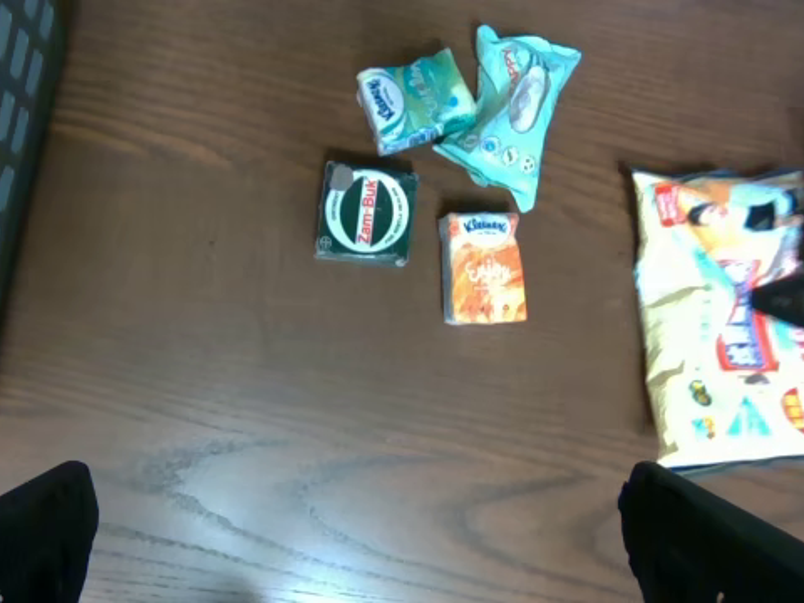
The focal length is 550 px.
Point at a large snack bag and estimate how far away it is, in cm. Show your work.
Pixel: (736, 362)
Opposite edges: (718, 173), (742, 460)
Size in pixels = sqrt((742 - 718)^2 + (460 - 173)^2) = 288 px
Actual size ≈ 20.6 cm
Distance = focal length * actual size / size in pixels = 550 * 20.6 / 288 = 39.3 cm
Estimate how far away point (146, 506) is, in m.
0.360
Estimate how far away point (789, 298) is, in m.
0.362
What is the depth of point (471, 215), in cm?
35.9
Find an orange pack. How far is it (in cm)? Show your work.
Pixel: (481, 257)
Opposite edges: (479, 213), (486, 321)
Size in pixels = sqrt((486 - 479)^2 + (321 - 213)^2) = 108 px
Actual size ≈ 7.2 cm
Distance = focal length * actual size / size in pixels = 550 * 7.2 / 108 = 36.7 cm
